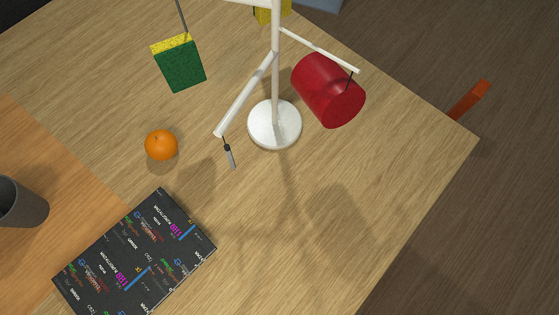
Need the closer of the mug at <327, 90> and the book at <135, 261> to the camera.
the mug
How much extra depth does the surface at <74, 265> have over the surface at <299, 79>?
4.2 inches
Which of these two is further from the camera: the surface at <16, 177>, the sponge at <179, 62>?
the surface at <16, 177>
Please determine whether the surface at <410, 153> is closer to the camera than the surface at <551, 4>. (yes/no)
yes
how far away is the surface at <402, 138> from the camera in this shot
27.9 inches
